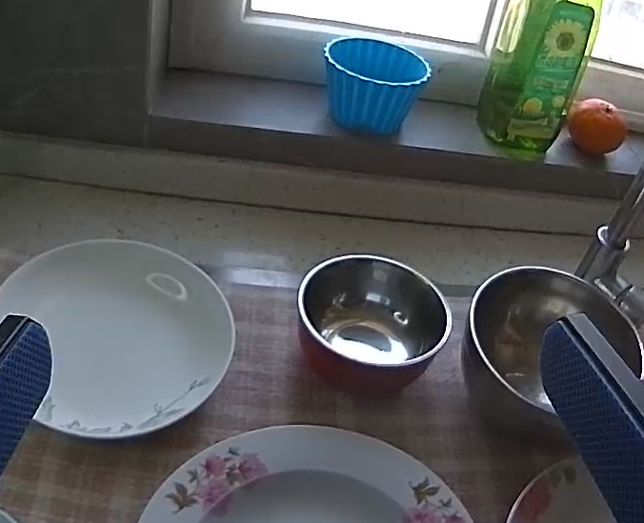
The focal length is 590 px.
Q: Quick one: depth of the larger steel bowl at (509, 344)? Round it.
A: 43 cm
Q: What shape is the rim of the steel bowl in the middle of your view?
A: The rim is round.
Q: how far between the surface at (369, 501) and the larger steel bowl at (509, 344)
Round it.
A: 16 cm
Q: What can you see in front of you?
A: Plates and metal bowls sit on a brownish checked surface below a windowsill holding a blue ribbed cup, a green bottle and an orange fruit, with two blue gripper fingers at the sides.
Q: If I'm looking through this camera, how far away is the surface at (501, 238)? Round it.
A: 65 cm
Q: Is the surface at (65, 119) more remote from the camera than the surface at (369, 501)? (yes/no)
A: Yes
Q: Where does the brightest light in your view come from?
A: The window at the top
